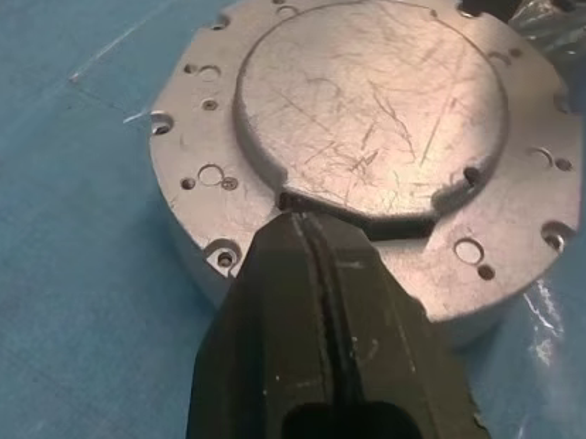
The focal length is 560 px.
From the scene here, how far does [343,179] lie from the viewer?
0.109 metres

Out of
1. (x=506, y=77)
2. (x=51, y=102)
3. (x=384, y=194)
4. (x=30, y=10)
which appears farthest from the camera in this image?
(x=30, y=10)

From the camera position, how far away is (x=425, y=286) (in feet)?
0.343

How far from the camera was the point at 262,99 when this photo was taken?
11.9 centimetres

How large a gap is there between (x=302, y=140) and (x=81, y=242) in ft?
0.223

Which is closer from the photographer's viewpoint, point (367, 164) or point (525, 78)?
point (367, 164)

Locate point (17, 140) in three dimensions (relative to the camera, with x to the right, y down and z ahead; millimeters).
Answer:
(-83, -24, 159)

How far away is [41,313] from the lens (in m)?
0.131

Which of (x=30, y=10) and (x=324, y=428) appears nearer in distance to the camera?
(x=324, y=428)

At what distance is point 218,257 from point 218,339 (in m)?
0.041

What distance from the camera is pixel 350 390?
0.201ft

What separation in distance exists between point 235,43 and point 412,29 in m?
0.043

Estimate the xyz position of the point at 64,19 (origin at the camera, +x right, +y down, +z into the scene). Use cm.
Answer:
(-8.3, -7.3, 19.1)

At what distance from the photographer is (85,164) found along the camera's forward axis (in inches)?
6.12

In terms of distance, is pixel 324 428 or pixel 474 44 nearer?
pixel 324 428

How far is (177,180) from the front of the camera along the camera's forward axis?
0.378ft

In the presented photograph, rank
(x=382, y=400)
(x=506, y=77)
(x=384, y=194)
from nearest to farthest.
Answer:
(x=382, y=400)
(x=384, y=194)
(x=506, y=77)

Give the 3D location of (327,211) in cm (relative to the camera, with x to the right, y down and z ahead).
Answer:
(0.7, -0.2, 10.7)

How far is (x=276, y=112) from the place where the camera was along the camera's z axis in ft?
0.385

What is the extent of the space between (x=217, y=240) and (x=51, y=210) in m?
0.064

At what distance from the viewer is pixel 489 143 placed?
118 mm

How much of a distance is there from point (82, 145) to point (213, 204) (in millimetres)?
69
